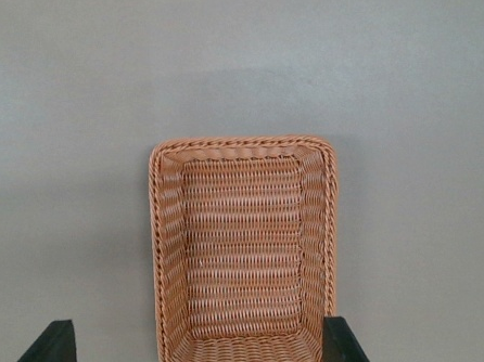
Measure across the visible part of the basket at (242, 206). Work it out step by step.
Actual size ≈ 24.0 cm
Opposite edges: (155, 261), (335, 256)
Apparent size = √((335 - 155)² + (261 - 256)²) = 180 px
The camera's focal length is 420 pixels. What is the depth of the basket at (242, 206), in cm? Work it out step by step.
Distance from the camera = focal length × actual size / apparent size = 420 × 24.0 / 180 = 56.0 cm
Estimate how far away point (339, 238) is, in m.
0.61
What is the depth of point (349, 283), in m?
0.62
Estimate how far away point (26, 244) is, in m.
0.62
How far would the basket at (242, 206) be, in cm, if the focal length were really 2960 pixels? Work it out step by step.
Distance from the camera = focal length × actual size / apparent size = 2960 × 24.0 / 180 = 394.7 cm
